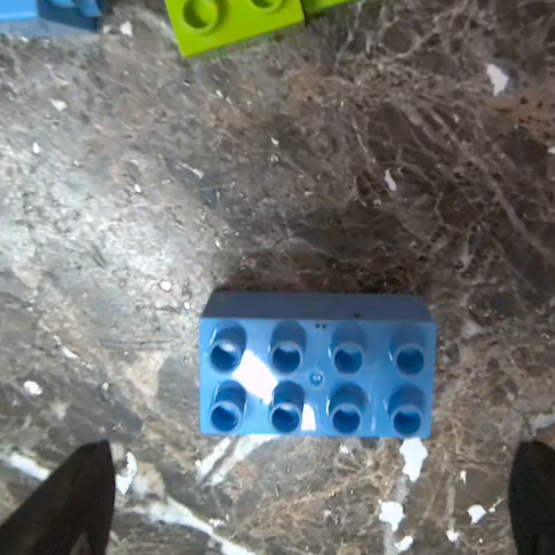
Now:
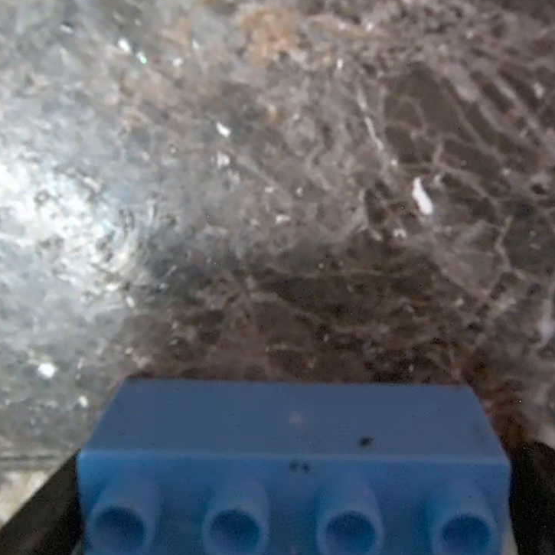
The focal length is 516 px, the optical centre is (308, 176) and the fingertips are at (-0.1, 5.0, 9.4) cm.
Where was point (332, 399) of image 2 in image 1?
[338, 298]
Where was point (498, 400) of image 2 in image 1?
[438, 304]
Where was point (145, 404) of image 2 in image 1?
[230, 299]
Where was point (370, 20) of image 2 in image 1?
[359, 79]
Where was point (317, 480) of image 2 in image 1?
[330, 332]
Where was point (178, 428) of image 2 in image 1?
[252, 308]
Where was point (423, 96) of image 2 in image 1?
[389, 121]
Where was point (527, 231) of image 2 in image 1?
[452, 200]
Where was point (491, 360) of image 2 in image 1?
[433, 279]
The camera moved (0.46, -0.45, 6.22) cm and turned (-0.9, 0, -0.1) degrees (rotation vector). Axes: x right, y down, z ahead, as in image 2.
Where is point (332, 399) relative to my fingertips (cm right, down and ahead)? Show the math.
Same point in image 1: (338, 298)
Lens distortion: small
With the camera's turn undone = (338, 298) rotated by (0.9, 0, 0.1) degrees = (338, 290)
Shift in y = 290 - 399 = -109 px
Pixels from centre = 290 - 176 = 114 px
Depth = (focal length × move down - pixels from centre × move ahead) / shift = (516 × (-0.45) - 114 × 6.22) / (-109) = (-232.2 - 709.08) / (-109) = -941.28 / (-109) = 8.6 cm
Right of the camera ≈ 0.4 cm
Down from the camera ≈ 3.5 cm
Offset = (right, down, depth) - fingertips = (0.4, 3.5, 8.6) - (-0.1, 5.0, 9.4) = (0.5, -1.5, -0.8) cm
Between the fingers? maybe
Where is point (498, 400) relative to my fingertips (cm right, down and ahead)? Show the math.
Same point in image 1: (438, 304)
Lens distortion: small
With the camera's turn undone = (438, 304) rotated by (0.9, 0, 0.1) degrees = (437, 296)
Shift in y = 296 - 400 = -104 px
Pixels from centre = 296 - 176 = 120 px
Depth = (focal length × move down - pixels from centre × move ahead) / shift = (516 × (-0.45) - 120 × 6.22) / (-104) = (-232.2 - 746.4) / (-104) = -978.6 / (-104) = 9.4 cm
Right of the camera ≈ 3.5 cm
Down from the camera ≈ 3.8 cm
Offset = (right, down, depth) - fingertips = (3.5, 3.8, 9.4) - (-0.1, 5.0, 9.4) = (3.6, -1.2, 0.0) cm
Between the fingers? maybe
